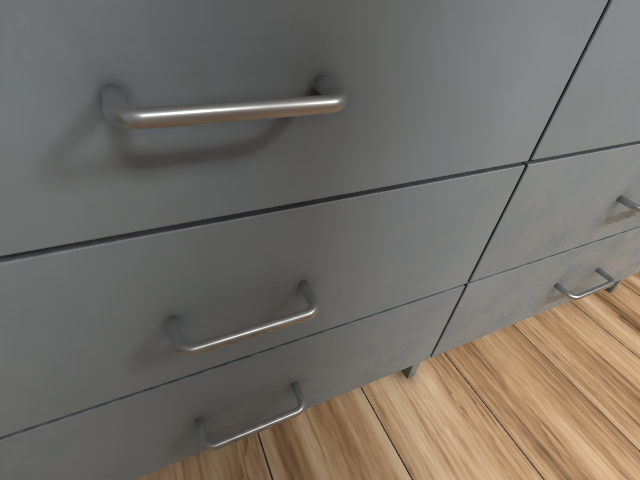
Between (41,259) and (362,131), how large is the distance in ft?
0.76

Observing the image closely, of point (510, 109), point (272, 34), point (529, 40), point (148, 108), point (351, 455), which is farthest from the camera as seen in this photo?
point (351, 455)

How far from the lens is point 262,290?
0.34 metres

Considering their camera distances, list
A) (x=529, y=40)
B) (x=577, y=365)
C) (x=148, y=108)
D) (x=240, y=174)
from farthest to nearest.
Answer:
1. (x=577, y=365)
2. (x=529, y=40)
3. (x=240, y=174)
4. (x=148, y=108)

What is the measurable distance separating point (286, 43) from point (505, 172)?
0.911 ft

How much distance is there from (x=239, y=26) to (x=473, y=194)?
28.5 centimetres

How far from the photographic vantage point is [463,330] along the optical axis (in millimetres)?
616

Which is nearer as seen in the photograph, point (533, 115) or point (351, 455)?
point (533, 115)

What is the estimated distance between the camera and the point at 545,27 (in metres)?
0.29

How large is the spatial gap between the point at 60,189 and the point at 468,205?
0.36 m

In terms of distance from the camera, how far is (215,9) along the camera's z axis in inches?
7.42

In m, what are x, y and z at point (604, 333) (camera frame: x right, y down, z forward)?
(0.643, 0.211, 0.831)

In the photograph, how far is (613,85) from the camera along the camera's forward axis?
14.59 inches

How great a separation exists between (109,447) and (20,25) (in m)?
0.40

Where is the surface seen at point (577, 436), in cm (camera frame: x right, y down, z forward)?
(45.2, 34.5, 64.5)

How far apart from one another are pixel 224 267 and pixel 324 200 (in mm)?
99

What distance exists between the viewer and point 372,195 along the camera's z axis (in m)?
0.32

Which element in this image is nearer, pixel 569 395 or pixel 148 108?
pixel 148 108

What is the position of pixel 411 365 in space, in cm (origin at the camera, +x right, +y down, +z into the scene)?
(15.3, 21.0, 61.5)

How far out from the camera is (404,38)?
0.24m

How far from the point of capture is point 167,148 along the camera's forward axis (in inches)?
8.74

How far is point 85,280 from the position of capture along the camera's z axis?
254 mm

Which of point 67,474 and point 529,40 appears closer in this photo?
point 529,40
